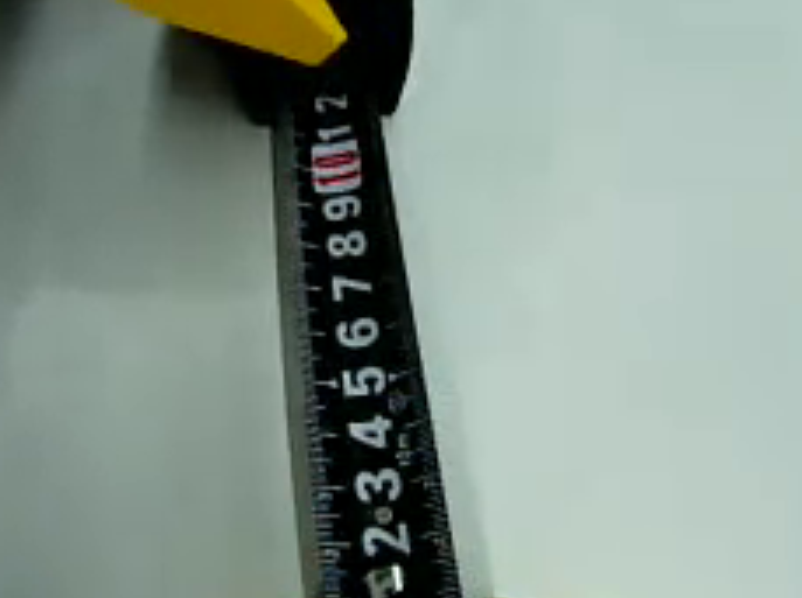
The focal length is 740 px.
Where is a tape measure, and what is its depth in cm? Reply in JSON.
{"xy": [369, 470], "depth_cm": 11.7}
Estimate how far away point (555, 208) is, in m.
0.168
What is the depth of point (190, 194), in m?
0.172
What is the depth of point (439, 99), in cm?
18.5
